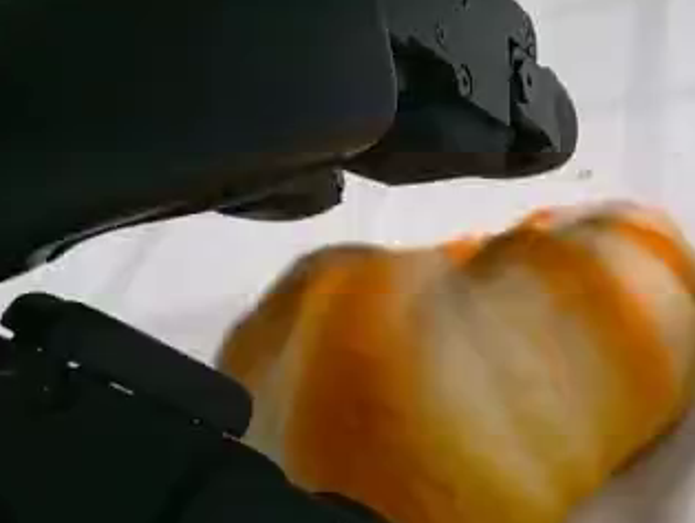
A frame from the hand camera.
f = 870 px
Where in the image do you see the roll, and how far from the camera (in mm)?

<477, 378>, 134 mm

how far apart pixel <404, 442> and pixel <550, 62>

About 214 mm.

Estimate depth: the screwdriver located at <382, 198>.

Not found.

